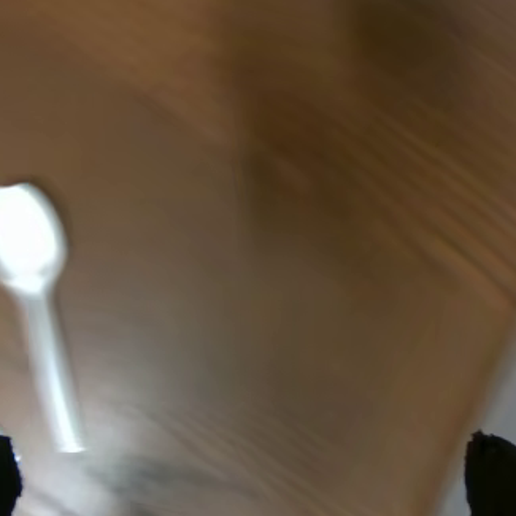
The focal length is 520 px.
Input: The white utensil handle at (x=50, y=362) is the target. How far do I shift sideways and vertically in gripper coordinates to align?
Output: Left by 0.118 m and down by 0.117 m
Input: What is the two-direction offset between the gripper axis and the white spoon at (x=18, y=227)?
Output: Left by 0.135 m and down by 0.038 m
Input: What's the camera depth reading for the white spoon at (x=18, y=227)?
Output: 0.320 m
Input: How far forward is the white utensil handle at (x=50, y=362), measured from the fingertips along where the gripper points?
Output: 0.199 m
